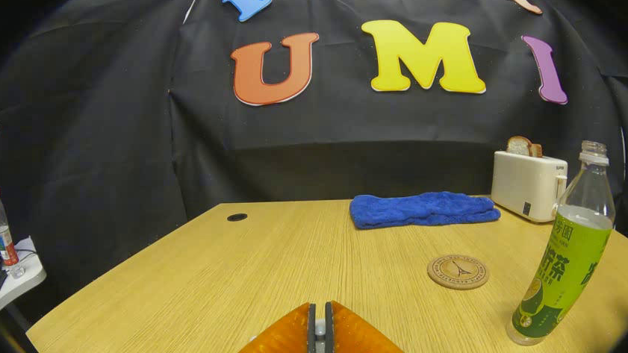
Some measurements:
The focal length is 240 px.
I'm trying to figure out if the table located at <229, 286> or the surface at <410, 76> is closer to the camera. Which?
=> table located at <229, 286>
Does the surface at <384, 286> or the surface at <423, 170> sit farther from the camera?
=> surface at <423, 170>
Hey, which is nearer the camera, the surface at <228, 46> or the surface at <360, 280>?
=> surface at <360, 280>
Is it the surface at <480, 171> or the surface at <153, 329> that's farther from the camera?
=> surface at <480, 171>
